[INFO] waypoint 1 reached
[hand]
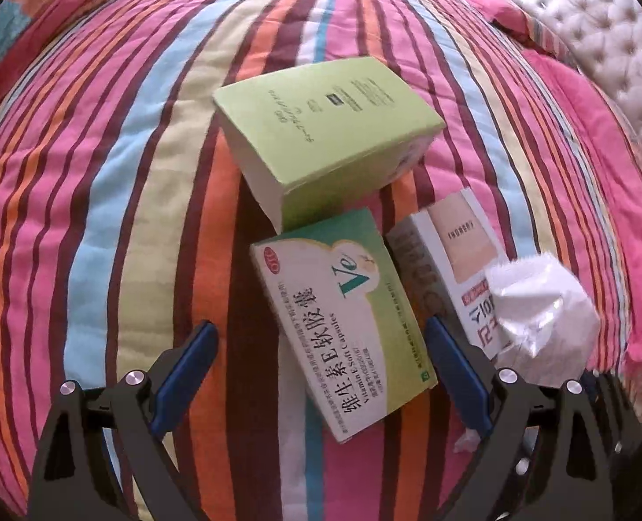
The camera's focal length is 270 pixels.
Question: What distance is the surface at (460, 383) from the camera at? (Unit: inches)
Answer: 2.9

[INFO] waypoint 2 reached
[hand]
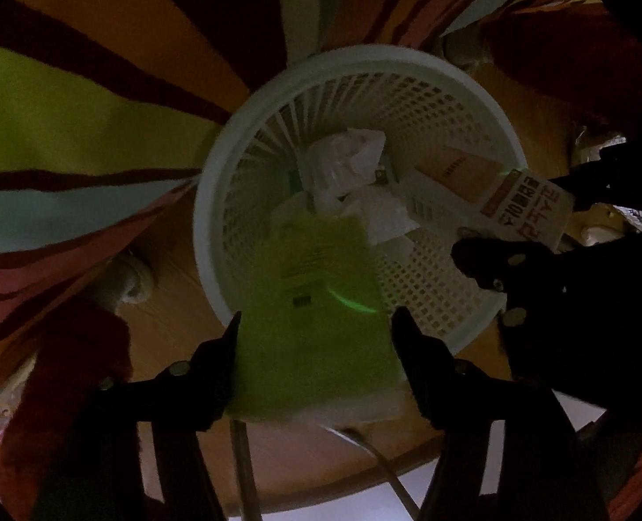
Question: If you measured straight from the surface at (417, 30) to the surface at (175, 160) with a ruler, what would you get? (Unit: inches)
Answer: 7.2

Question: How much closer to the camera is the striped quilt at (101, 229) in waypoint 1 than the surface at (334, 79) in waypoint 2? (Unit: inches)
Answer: 0.9

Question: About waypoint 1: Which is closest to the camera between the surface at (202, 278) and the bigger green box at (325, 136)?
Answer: bigger green box at (325, 136)

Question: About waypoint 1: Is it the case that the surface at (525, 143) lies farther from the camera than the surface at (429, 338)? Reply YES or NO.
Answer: YES

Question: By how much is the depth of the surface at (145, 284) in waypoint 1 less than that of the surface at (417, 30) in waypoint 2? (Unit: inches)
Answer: 0.9

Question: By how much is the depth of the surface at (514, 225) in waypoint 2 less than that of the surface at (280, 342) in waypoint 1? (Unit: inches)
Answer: 1.1

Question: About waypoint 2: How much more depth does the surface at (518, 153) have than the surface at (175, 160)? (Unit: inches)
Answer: 1.7

